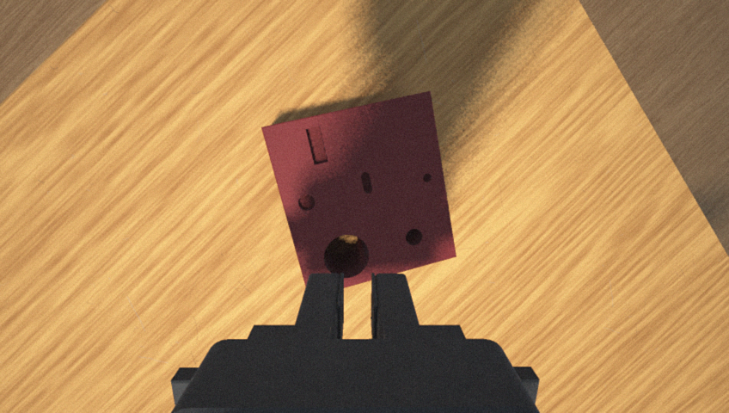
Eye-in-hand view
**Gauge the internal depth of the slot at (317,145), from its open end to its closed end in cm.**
0.7

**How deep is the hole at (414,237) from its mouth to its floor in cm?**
1.4

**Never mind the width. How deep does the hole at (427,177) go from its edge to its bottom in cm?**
0.3

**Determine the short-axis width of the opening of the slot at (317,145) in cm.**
0.8

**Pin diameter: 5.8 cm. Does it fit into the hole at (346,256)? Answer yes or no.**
No.

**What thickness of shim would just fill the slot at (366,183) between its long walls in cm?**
0.5

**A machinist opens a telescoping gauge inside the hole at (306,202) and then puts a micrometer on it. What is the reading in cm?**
0.9

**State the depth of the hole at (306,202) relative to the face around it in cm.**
0.5

